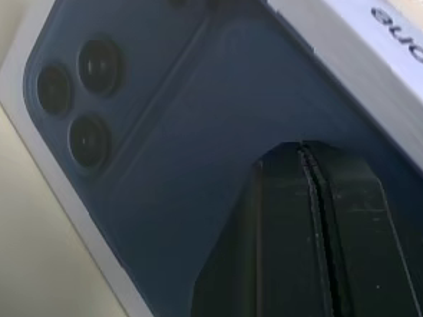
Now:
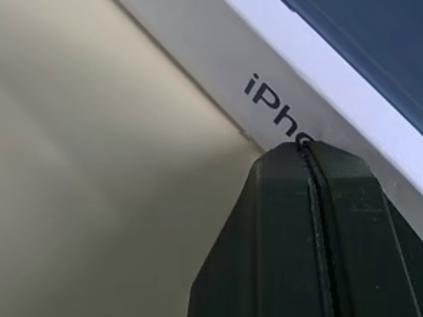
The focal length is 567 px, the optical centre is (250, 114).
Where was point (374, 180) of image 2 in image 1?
on the gripper
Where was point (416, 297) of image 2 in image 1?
on the gripper
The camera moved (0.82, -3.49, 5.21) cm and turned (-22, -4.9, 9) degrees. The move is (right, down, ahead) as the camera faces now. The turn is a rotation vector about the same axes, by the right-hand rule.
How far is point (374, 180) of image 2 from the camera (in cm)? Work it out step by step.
In image 1: it moves with the camera, so can't triangulate
Depth ~ 7.8 cm
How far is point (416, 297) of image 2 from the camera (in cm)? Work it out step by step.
In image 1: it moves with the camera, so can't triangulate
Depth ~ 6.1 cm
